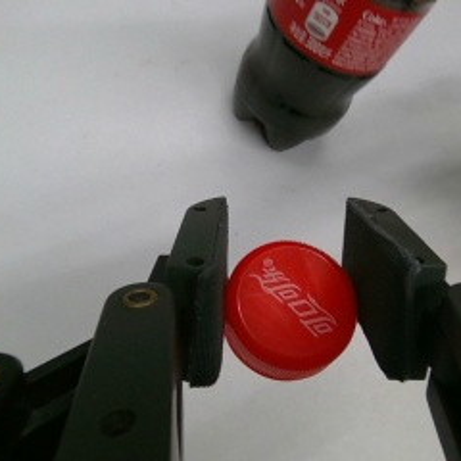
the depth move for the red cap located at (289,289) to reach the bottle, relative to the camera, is farther
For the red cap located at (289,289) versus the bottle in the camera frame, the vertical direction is down.
